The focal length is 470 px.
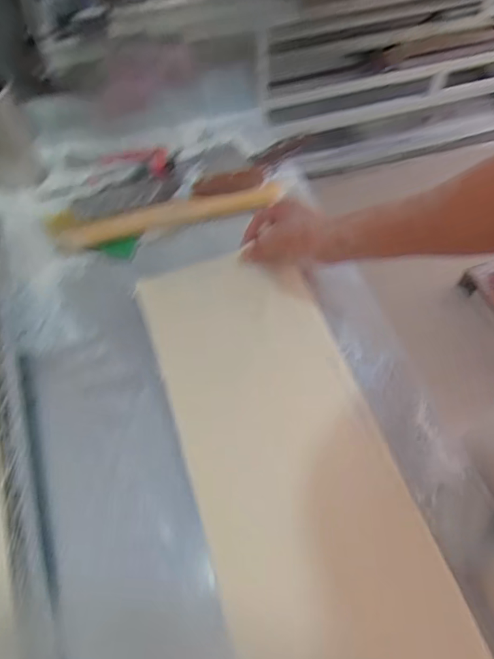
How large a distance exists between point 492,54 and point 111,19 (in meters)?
1.934

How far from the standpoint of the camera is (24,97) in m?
1.562

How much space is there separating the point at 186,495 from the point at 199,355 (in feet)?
0.548

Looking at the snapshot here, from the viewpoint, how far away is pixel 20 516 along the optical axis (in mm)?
462

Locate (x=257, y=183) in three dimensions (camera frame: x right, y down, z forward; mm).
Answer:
(17, -234, 751)

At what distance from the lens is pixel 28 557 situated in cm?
44.3

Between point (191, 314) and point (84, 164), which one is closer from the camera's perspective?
point (191, 314)

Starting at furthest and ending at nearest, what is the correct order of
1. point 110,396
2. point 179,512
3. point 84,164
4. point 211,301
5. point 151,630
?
point 84,164 > point 211,301 > point 110,396 > point 179,512 > point 151,630

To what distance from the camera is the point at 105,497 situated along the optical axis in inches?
19.17

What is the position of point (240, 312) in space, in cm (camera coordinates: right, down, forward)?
(-0.8, -2.3, 61.4)

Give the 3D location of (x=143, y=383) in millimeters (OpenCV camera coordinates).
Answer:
(-124, 65, 563)

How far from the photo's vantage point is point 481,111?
240.0 cm

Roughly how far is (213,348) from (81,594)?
11.54 inches

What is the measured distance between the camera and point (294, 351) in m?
0.590

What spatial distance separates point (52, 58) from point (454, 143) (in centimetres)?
188.9

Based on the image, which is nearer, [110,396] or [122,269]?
[110,396]

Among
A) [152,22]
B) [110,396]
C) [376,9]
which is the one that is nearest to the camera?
[110,396]

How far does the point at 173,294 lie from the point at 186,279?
0.031 meters

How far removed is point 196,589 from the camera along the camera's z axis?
47.4cm

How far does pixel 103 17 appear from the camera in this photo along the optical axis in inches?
49.01

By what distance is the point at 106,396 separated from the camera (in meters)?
0.557

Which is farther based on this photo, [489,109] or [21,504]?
[489,109]

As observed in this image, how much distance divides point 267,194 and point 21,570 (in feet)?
1.938
